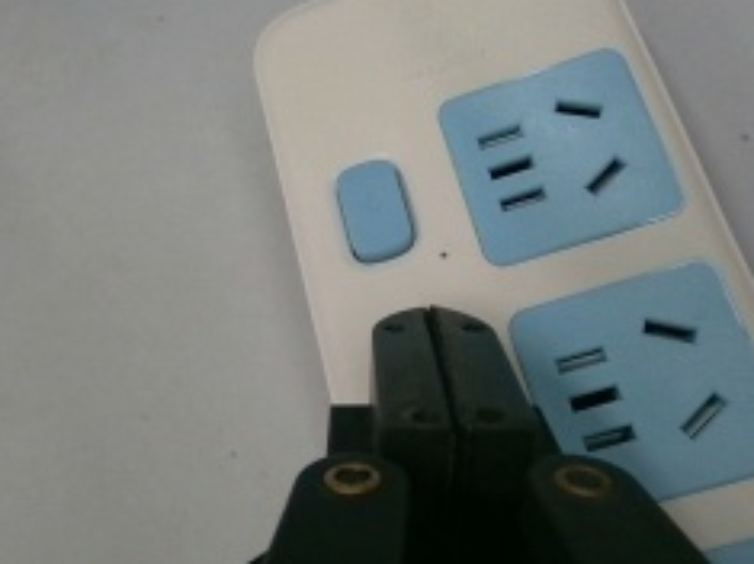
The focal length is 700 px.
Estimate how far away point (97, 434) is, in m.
0.155
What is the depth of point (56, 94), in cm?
18.4
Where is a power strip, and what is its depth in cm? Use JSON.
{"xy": [498, 197], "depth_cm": 12.0}
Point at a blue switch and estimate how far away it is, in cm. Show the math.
Location: (373, 203)
Opposite edges: (345, 219), (407, 202)
Apparent span = sqrt((407 - 345)^2 + (219 - 202)^2) = 64 px
Actual span: about 1.1 cm
Depth = focal length * actual span / apparent span = 700 * 1.1 / 64 = 12.0 cm
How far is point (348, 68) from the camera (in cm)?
13.4
